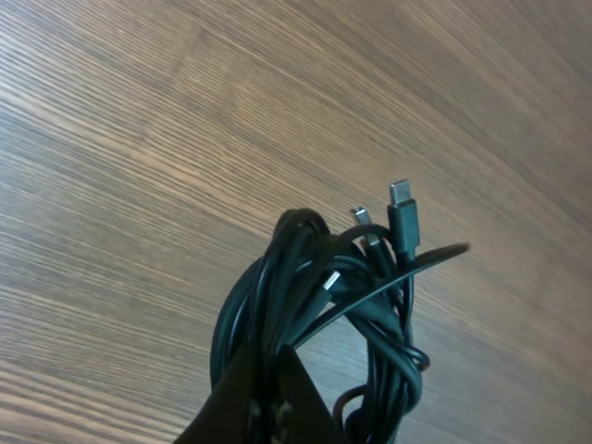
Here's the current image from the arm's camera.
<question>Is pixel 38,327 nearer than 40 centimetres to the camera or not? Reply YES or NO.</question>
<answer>YES.</answer>
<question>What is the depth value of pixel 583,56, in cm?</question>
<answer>About 42.0 centimetres from the camera.</answer>
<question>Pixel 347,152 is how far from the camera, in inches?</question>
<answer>11.6 inches from the camera.</answer>
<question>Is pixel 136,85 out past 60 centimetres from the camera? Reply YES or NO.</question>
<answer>NO.</answer>
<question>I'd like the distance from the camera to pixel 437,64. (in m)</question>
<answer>Looks like 0.332 metres.</answer>
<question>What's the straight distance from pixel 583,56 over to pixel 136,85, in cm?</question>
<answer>Somewhere around 43.7 centimetres.</answer>
